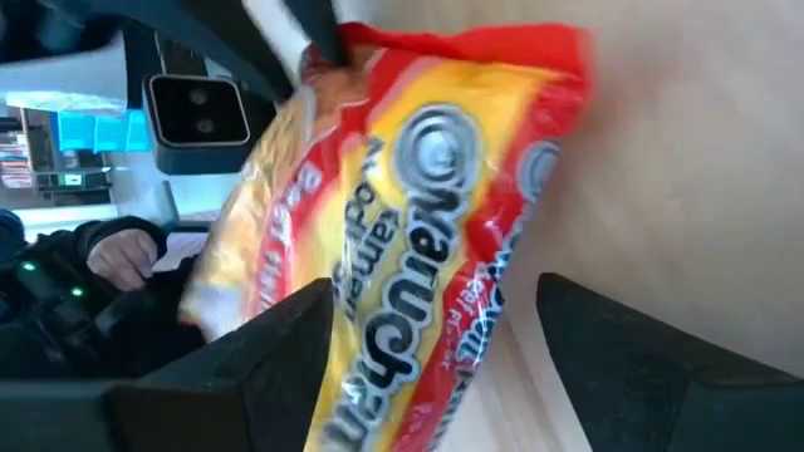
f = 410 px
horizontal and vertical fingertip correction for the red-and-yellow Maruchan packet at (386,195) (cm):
left: 1.5, up: 2.9
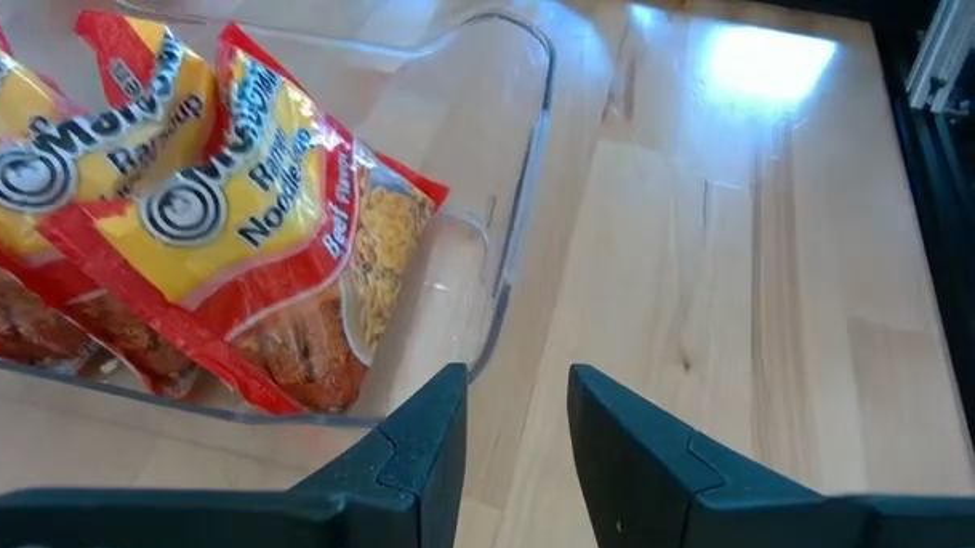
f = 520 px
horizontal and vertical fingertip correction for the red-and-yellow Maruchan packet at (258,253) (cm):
left: 8.2, up: 0.8
